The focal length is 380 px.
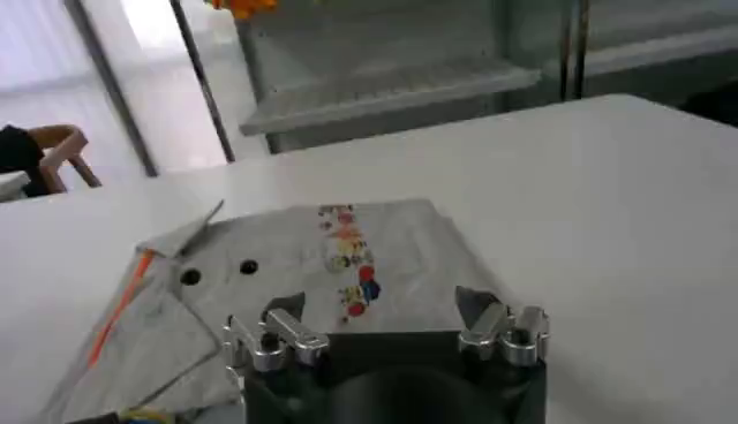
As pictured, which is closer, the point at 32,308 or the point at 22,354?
the point at 22,354

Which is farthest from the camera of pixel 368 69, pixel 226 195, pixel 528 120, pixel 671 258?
pixel 368 69

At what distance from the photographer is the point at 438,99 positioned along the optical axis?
111.3cm

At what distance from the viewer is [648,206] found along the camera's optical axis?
331 mm

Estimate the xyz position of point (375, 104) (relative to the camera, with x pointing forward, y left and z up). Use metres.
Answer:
(1.112, -0.005, 0.334)

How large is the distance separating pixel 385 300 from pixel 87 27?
1.94 m

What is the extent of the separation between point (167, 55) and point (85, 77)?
1.313 feet

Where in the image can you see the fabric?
[336,277]

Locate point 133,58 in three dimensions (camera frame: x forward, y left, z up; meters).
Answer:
(1.610, 1.024, 0.686)

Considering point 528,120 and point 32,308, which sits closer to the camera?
point 32,308

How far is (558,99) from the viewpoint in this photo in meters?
1.04

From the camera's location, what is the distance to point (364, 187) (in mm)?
463

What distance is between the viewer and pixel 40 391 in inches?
10.39

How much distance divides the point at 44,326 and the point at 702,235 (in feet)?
1.78

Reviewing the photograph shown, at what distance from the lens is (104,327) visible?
0.981ft

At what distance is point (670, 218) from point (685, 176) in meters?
0.08

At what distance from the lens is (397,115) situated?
147.8cm

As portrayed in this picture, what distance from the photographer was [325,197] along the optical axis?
455 mm
